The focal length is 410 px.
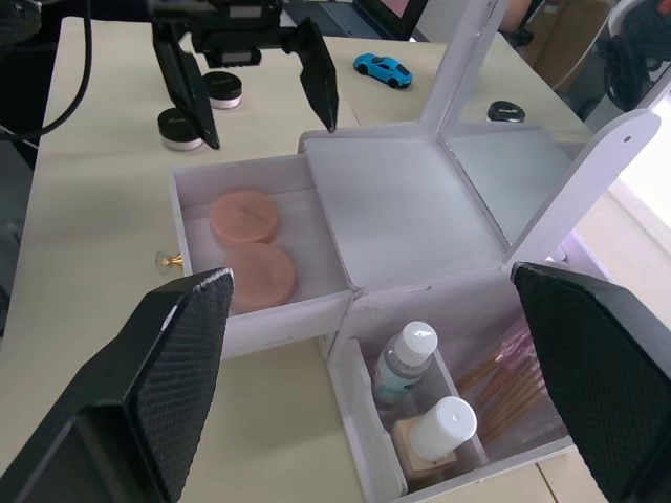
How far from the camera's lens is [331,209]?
0.302 meters

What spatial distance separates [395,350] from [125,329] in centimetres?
22.2

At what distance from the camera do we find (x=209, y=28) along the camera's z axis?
24.2 centimetres

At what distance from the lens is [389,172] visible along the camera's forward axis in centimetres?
34.2

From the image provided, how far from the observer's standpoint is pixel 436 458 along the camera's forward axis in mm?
242

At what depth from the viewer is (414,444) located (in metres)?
0.249

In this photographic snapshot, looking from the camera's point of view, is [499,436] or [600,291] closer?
[600,291]

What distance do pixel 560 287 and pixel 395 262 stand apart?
0.196 metres

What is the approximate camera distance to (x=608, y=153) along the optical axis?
20.9cm

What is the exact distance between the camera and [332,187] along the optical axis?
0.317m

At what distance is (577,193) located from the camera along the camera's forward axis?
9.20 inches

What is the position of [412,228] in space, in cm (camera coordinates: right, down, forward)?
(5.8, -1.4, 30.4)

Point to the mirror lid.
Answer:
(460, 63)

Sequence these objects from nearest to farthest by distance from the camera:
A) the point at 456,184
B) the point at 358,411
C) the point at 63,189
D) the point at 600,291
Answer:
the point at 600,291 < the point at 358,411 < the point at 456,184 < the point at 63,189

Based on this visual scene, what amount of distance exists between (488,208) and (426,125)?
0.102 m

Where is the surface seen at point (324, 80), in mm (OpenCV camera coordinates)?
(-6, -110, 269)

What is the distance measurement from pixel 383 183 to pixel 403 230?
5.0 centimetres

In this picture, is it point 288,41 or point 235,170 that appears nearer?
point 288,41
